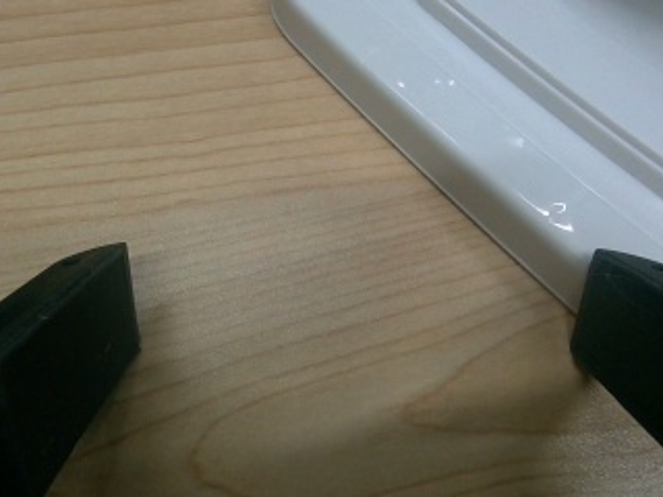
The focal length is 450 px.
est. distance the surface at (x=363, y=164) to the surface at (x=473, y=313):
5 cm.
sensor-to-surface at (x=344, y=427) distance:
9 cm.
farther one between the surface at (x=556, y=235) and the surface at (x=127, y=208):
The surface at (x=127, y=208).
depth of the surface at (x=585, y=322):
9 cm.
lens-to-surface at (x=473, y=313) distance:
11 cm.
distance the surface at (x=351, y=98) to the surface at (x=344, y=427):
9 cm.
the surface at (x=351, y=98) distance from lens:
13 cm.
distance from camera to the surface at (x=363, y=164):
12 cm.
